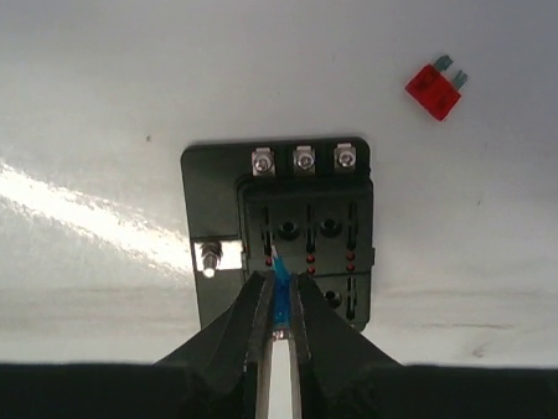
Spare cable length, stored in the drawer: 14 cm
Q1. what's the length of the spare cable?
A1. 14 cm

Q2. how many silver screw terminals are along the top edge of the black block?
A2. Three

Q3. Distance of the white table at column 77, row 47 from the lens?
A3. Around 17.1 cm.

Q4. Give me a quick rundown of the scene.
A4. A dark gripper reaches in from the bottom of the view, with something blue between its fingers, over a black block with metal screw terminals. A small red part with two metal prongs lies off to the upper right. Everything sits on a pale surface with a bright streak of glare on the left.

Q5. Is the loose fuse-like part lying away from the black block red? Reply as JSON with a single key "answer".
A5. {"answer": "yes"}

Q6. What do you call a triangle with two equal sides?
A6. A triangle with two equal sides is called an isosceles triangle.

